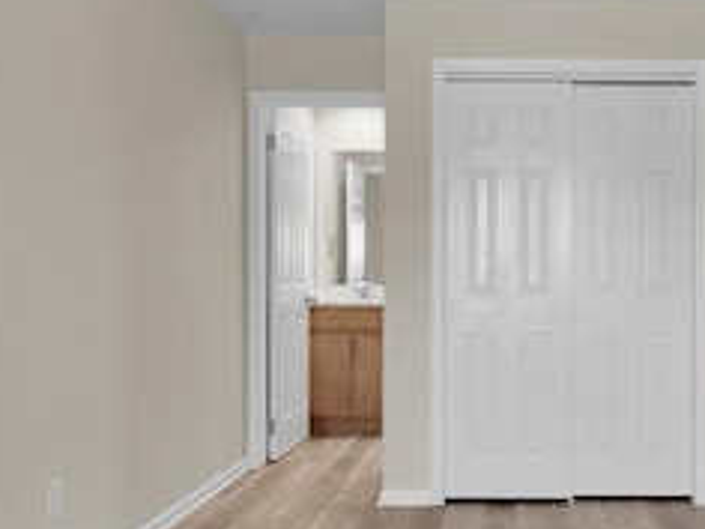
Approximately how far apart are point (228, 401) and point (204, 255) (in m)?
0.83

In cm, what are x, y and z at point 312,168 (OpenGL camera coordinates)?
(-22, 65, -573)

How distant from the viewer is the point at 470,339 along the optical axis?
3905mm

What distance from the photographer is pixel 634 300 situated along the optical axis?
3.77 m

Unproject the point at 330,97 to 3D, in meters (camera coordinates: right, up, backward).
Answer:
(-0.08, 0.95, -4.77)

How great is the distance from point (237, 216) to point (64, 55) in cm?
182

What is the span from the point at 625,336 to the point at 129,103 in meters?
2.40

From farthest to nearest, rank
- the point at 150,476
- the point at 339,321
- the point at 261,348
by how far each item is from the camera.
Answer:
the point at 339,321 → the point at 261,348 → the point at 150,476

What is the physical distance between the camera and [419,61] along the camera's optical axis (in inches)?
154

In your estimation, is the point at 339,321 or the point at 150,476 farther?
the point at 339,321

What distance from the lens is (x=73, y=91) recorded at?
3.02m

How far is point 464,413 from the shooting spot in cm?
390

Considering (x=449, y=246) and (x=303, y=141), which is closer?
(x=449, y=246)

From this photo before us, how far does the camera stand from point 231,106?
15.2ft

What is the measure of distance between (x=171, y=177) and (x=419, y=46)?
4.20 feet

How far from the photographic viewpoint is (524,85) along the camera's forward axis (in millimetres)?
3860

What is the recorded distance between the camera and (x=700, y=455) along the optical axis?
363 cm

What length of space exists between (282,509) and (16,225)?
189 cm

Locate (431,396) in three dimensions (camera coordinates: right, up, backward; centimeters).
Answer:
(40, -63, -388)

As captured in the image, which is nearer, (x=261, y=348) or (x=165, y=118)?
(x=165, y=118)

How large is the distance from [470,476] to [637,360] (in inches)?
39.0

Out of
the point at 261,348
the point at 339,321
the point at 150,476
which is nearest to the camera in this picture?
the point at 150,476

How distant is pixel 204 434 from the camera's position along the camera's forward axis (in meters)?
4.18
